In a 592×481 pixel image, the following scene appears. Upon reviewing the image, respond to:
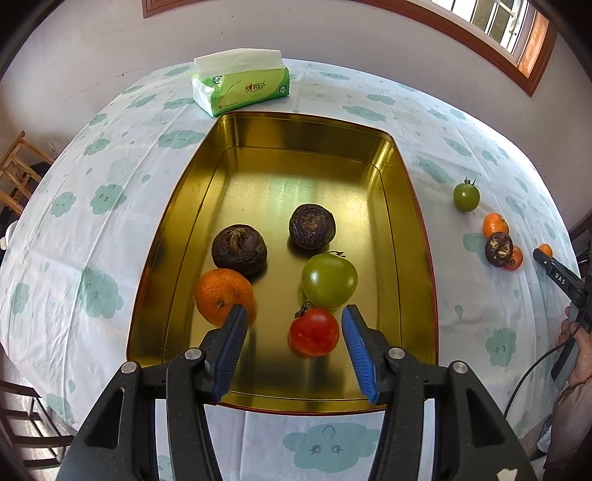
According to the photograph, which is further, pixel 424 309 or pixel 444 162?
pixel 444 162

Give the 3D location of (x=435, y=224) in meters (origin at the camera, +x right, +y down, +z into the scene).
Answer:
(0.152, -0.029, 0.210)

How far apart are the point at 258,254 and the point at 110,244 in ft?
0.507

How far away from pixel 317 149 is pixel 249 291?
17.3cm

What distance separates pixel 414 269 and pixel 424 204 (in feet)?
0.383

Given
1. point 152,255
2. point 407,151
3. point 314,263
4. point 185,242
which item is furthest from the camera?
point 407,151

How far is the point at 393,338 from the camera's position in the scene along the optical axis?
0.500 feet

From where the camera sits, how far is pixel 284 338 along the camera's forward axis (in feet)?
0.491

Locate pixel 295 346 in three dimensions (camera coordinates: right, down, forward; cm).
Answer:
(0.0, 5.8, 13.2)

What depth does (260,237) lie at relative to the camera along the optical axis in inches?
6.45

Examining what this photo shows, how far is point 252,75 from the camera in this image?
0.807ft

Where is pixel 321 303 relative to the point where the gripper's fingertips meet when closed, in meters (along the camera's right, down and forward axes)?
(0.017, -0.002, 0.012)

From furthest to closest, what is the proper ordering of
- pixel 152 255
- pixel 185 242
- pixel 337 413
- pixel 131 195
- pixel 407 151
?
1. pixel 407 151
2. pixel 131 195
3. pixel 185 242
4. pixel 152 255
5. pixel 337 413

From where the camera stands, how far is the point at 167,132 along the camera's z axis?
25.0 centimetres

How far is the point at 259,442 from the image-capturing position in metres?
0.113

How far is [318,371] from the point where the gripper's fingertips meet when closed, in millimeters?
51

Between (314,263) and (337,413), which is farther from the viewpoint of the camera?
(314,263)

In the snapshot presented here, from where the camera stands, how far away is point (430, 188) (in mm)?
236

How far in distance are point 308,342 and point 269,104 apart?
32.8cm

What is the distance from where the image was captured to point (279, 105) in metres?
0.293

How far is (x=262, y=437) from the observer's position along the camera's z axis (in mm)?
115

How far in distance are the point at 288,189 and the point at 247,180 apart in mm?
42

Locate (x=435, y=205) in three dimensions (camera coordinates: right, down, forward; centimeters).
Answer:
(16.3, -5.3, 22.4)

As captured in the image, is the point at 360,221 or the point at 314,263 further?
the point at 360,221

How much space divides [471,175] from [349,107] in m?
0.229

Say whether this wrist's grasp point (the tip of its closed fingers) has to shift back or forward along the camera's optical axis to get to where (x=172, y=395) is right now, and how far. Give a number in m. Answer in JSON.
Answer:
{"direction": "back", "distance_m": 0.077}

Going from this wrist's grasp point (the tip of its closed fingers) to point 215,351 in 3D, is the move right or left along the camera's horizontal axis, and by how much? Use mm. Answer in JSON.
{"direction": "left", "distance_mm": 30}
